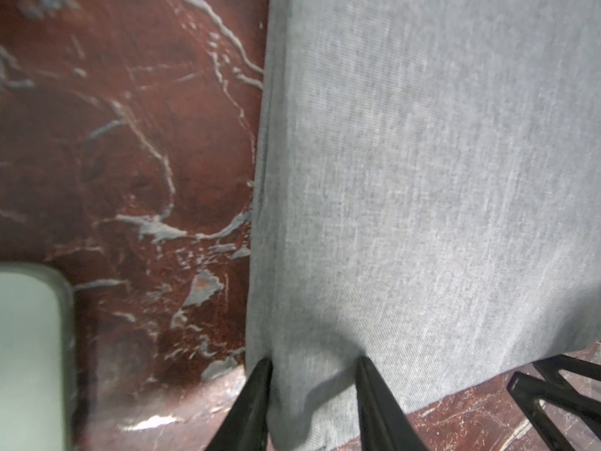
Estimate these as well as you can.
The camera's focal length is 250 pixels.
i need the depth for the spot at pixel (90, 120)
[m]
Depth: 0.076 m.
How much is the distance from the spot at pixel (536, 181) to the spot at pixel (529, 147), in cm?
About 1.4 cm.
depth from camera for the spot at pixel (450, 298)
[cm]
I'd say 9.4 cm.
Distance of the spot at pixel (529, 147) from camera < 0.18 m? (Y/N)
Y
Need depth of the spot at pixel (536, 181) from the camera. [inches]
Looks like 3.6 in.
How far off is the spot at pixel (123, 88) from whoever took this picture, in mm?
77 mm or so.
